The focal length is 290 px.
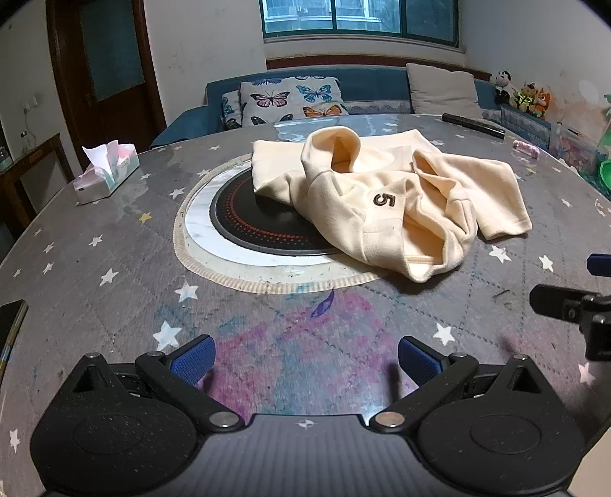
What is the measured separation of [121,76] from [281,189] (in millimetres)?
2408

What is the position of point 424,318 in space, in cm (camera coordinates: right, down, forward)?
(8.1, 3.5, 18.5)

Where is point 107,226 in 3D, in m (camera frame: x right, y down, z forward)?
(-0.274, -0.058, 0.315)

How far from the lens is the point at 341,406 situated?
146 millimetres

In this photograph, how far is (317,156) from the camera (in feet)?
0.917

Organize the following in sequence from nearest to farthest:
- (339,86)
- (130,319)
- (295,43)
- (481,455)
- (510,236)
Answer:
(481,455) < (130,319) < (510,236) < (339,86) < (295,43)

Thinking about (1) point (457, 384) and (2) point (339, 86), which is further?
(2) point (339, 86)

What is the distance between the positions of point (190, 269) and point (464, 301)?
229 mm

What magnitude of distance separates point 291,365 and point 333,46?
263.3cm

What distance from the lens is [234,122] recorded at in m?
1.485

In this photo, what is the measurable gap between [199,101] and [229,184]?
1804 mm

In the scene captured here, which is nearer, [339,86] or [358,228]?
[358,228]

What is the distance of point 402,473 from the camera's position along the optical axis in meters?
0.041

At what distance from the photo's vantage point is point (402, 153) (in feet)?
1.147

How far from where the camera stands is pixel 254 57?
154.0 cm

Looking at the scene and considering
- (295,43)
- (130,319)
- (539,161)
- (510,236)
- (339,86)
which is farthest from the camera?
(295,43)

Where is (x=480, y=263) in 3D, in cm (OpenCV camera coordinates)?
(15.3, -0.5, 21.7)

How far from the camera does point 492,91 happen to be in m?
1.641

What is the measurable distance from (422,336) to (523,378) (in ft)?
0.334

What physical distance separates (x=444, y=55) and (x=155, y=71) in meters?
2.634

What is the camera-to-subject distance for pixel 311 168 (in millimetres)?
232

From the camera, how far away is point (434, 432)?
0.051 metres

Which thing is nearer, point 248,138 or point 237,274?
point 237,274
